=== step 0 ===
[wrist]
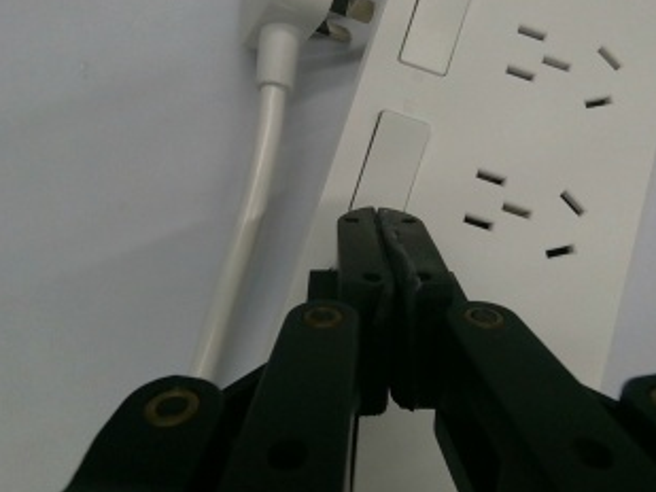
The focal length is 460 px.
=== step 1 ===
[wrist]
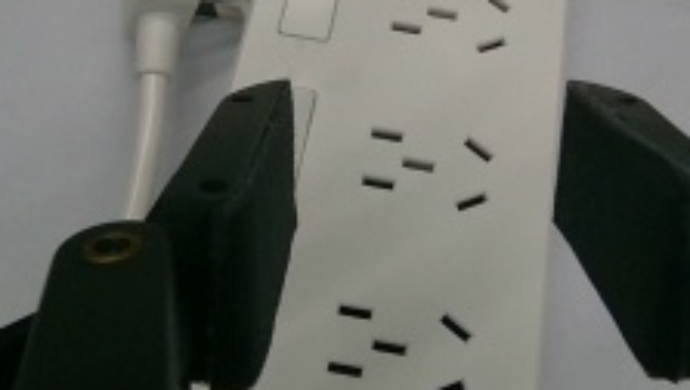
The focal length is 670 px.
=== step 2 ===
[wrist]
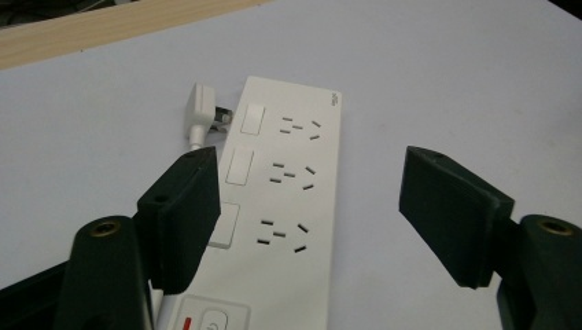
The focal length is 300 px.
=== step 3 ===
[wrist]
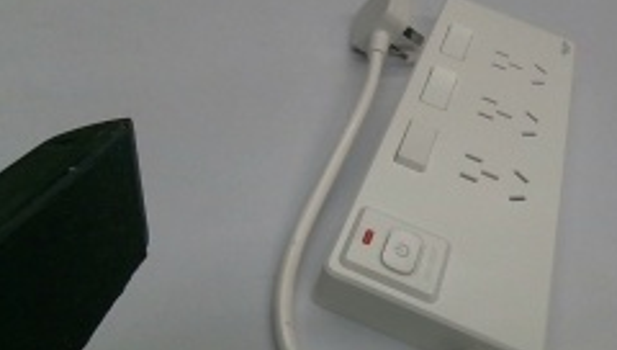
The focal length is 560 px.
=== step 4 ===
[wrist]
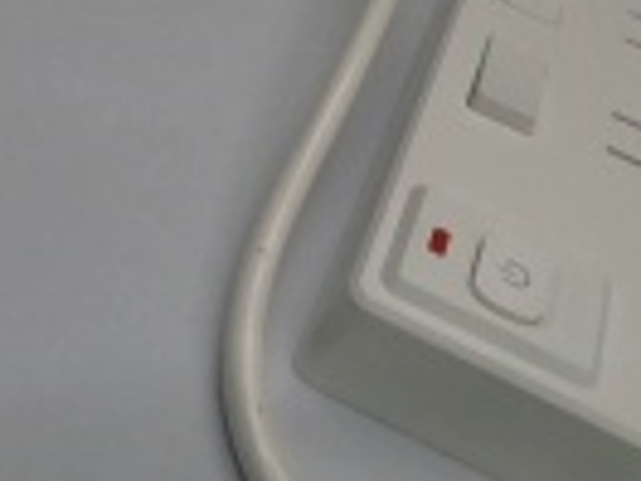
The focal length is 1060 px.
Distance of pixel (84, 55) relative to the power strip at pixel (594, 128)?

109 mm.

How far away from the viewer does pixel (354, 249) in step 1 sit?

160 mm.

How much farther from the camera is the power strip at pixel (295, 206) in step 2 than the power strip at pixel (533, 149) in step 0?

77 mm.

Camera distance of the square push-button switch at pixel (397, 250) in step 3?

212 mm.

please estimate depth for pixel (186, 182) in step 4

216 mm.

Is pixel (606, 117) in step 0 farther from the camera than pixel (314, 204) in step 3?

No.

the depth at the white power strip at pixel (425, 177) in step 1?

165 mm.

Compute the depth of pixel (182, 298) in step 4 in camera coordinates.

196 mm.

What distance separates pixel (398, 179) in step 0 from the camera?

120 mm.

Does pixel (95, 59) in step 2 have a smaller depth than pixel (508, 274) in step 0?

No.

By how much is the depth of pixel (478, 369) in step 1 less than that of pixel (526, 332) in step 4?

33 mm.

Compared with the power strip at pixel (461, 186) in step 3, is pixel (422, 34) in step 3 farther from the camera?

Yes.

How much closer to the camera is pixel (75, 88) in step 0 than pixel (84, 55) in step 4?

83 mm.

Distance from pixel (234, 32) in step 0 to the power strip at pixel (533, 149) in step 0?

100 mm.

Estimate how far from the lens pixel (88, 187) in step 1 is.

190 mm.

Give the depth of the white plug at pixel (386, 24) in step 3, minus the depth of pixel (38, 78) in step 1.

100 mm.

